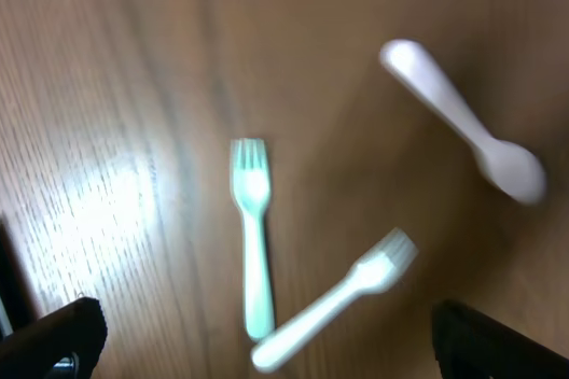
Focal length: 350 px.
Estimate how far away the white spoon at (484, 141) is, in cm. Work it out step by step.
Physical size ≈ 17.3 cm
Endpoints: (385, 44), (541, 197)
Size in pixels = √((541 - 385)² + (197 - 44)²) = 219 px
Depth = focal length · physical size / size in pixels = 350 · 17.3 / 219 = 27.6 cm
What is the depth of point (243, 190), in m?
0.264
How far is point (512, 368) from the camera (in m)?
0.065
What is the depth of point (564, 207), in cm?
27.6
